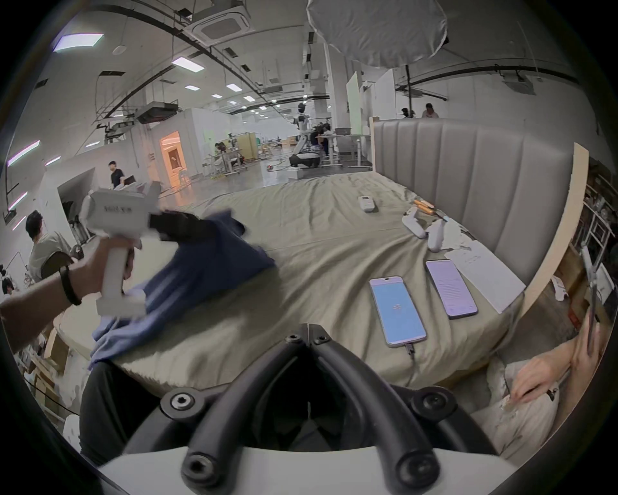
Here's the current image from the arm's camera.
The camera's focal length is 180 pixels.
Q: If you stretched a string from the spot at pixel (158,171) straight to the spot at pixel (350,182), how long would it be?
A: 326.0 inches
Q: How far apart, point to point, are the spot at pixel (159,255) and the spot at pixel (381,362)?
A: 30.9 inches
Q: Compare the depth of the spot at pixel (350,182) and the spot at pixel (381,362); which is closer to the camera?
A: the spot at pixel (381,362)
Q: What distance is there between the spot at pixel (332,307) and the spot at pixel (268,178)?
A: 155.8 inches
Q: How far is the spot at pixel (206,240) from where the picture was taken?
A: 11.8 inches
